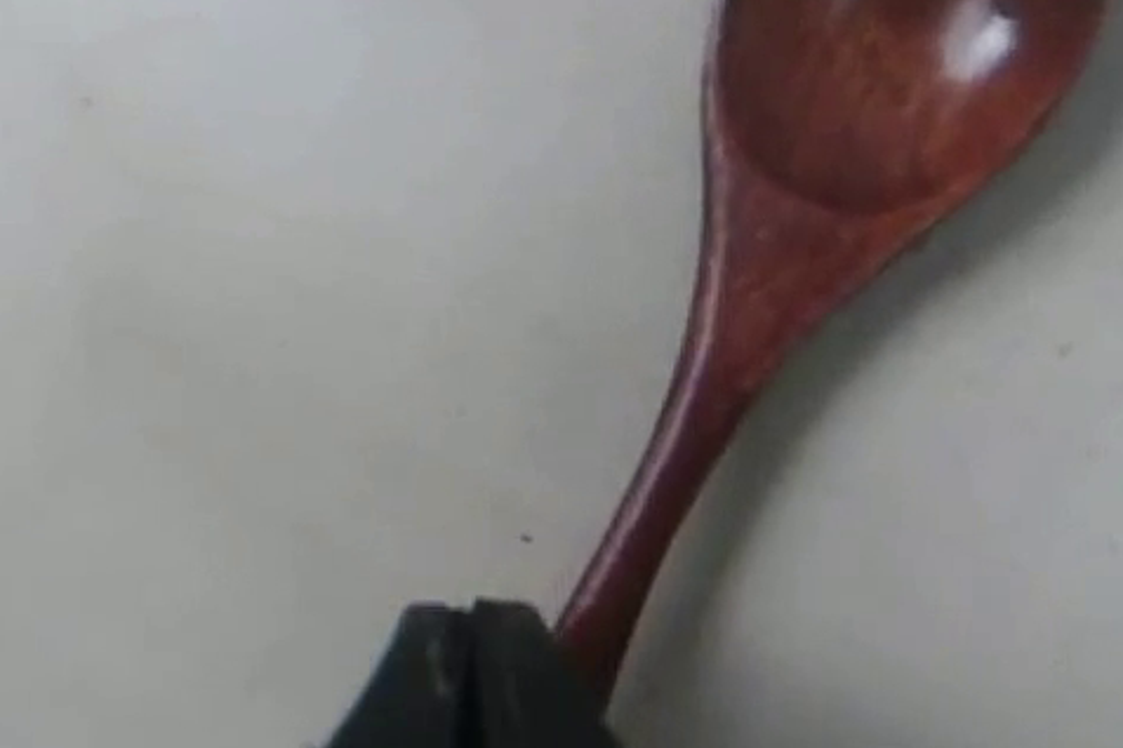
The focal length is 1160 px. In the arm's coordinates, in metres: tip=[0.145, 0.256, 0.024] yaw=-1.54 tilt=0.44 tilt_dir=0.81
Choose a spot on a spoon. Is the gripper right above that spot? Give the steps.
Spoon: at (914, 3)
Going straight down, the gripper lands at: (549, 610)
Error right in the image ≈ 0.041 m
Error up in the image ≈ 0.074 m
Image right, in the arm's axes = (cos(yaw), sin(yaw)) = (cos(-1.54), sin(-1.54)) = (0.031, -1.000)
Image up, in the arm's axes = (-sin(yaw), cos(yaw)) = (1.000, 0.031)
Move = error right × image right + error up × image up = 0.041 × (0.031, -1.000) + 0.074 × (1.000, 0.031) = (0.075, -0.039) m
Goal = tip + move = (0.145, 0.256) + (0.075, -0.039) = (0.220, 0.217) m
Distance to move = √(0.075² + (-0.039)²) = 0.085 m
Lined up (within 0.02 m)? 0.085 ≥ 0.02, so no
